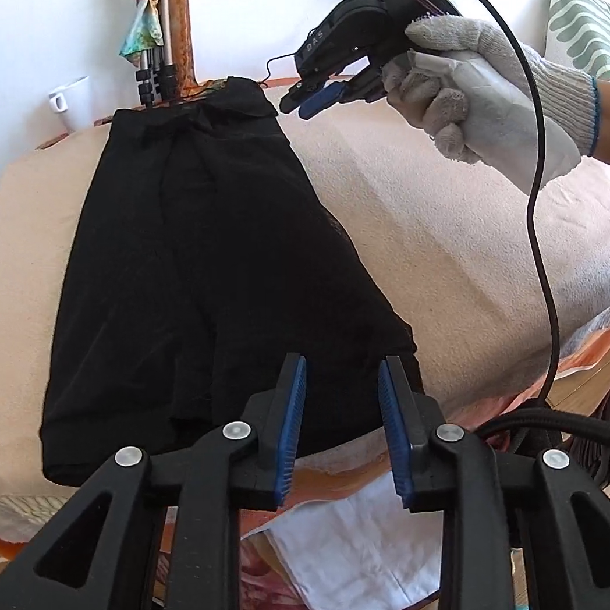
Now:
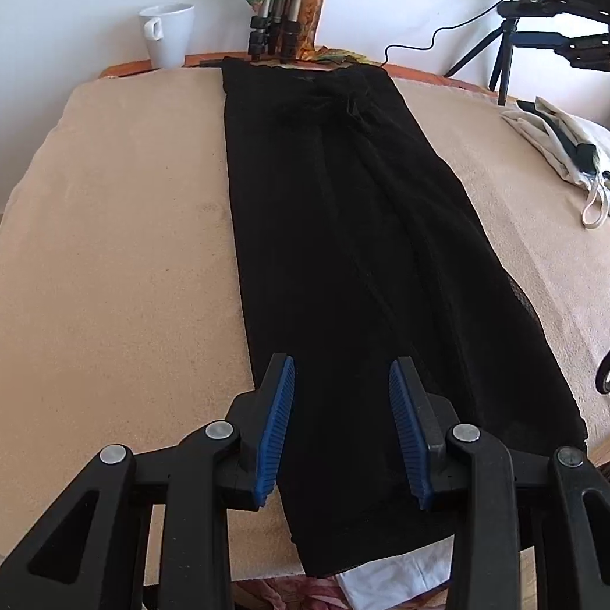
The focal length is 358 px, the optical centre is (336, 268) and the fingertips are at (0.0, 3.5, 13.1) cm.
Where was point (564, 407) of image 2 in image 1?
[376, 326]
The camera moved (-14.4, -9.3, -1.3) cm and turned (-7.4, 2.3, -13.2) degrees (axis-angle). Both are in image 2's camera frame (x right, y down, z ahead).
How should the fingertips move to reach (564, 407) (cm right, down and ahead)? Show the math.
Same point in image 1: (376, 326)
Lens distortion: too large to triangulate
Depth by eye ≈ 19.6 cm
Right of the camera ≈ 15.8 cm
Down from the camera ≈ 9.6 cm
From the fingertips = (right, down, depth) - fingertips = (15.8, 9.6, 19.6) - (0.0, 3.5, 13.1) = (15.8, 6.1, 6.5) cm
Between the fingers? no
